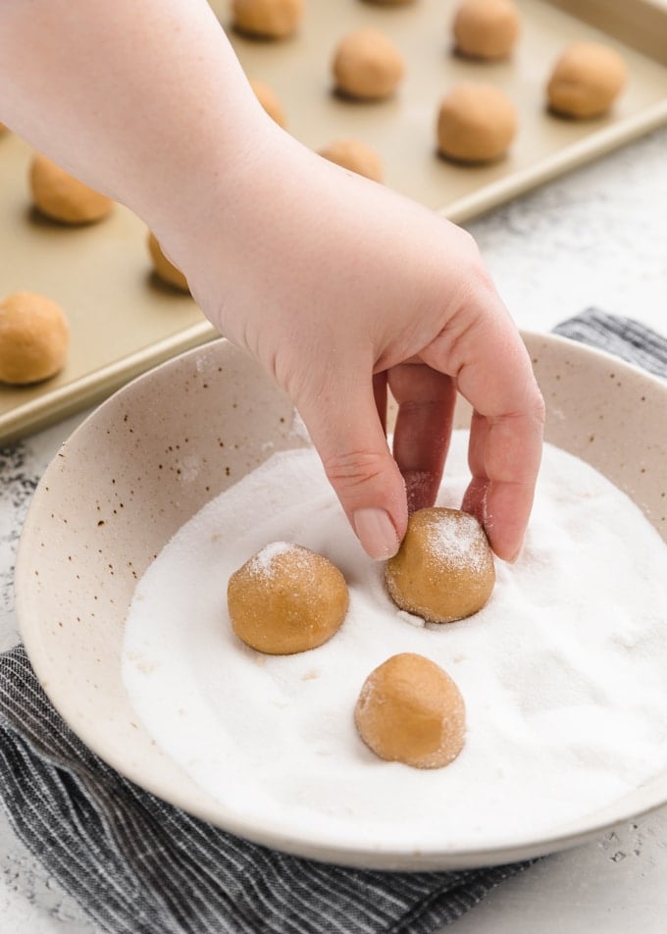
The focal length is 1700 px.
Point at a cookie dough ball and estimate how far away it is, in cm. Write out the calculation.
Pixel: (286, 599)
Edge pixels: (229, 608), (346, 591)
Span in pixels = √((346 - 229)² + (608 - 591)²) = 118 px
Real span ≈ 3.5 cm
Depth = focal length × real span / span in pixels = 1700 × 3.5 / 118 = 50.4 cm
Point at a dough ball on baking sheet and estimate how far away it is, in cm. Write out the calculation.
Pixel: (65, 194)
Edge pixels: (29, 172), (102, 218)
Span in pixels = √((102 - 29)² + (218 - 172)²) = 86 px
Real span ≈ 3.6 cm
Depth = focal length × real span / span in pixels = 1700 × 3.6 / 86 = 71.2 cm
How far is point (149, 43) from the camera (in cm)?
44.7
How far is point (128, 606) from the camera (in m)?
0.512
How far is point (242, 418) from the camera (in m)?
0.563
